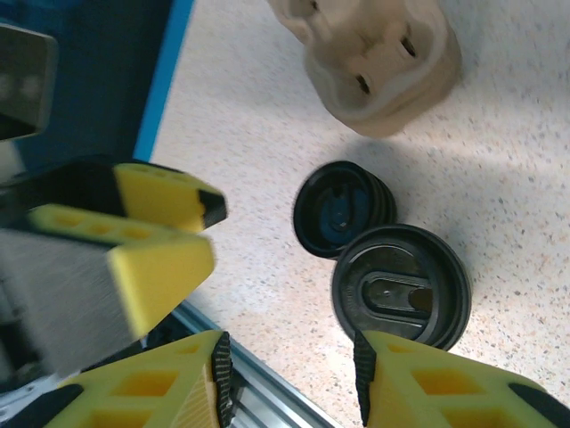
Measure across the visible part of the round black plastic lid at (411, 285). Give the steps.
Real size ~ 8.3 cm
Edge pixels: (333, 276), (471, 292)
Size in the image = sqrt((471 - 333)**2 + (292 - 276)**2) = 139 px
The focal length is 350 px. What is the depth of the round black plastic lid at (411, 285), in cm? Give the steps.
Distance = focal length * real size / size in the image = 350 * 8.3 / 139 = 20.9 cm
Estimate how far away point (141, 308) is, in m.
0.12
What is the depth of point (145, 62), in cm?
62.6
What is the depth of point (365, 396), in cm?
8.4
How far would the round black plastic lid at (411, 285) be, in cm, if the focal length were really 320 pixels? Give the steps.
Distance = focal length * real size / size in the image = 320 * 8.3 / 139 = 19.1 cm
